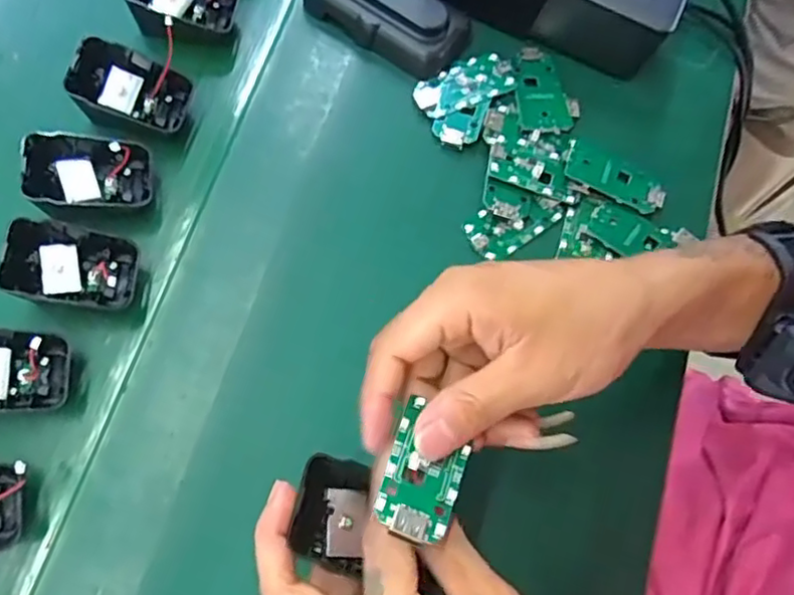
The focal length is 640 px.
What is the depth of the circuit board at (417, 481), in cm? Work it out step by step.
Opposite edges: (426, 399), (386, 527)
True size ≈ 5.5 cm
Size in the image = √((426 − 386)² + (527 − 399)²) = 134 px
Distance from the camera = focal length × true size ÷ size in the image = 640 × 5.5 ÷ 134 = 26.3 cm
